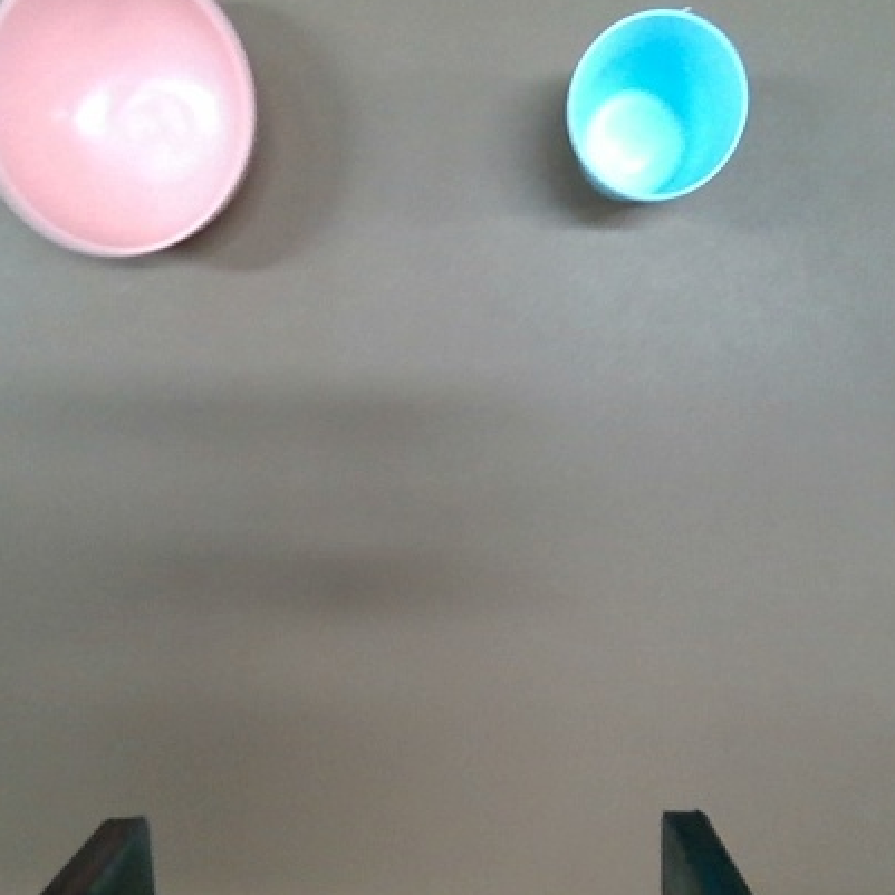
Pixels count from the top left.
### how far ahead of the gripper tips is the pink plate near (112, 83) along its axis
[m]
0.323 m in the pointing direction.

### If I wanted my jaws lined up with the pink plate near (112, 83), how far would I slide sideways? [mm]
174 mm to the left.

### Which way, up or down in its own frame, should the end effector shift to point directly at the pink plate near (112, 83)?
You'd move up.

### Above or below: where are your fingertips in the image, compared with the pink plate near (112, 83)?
In the image, the fingertips are below the pink plate near (112, 83).

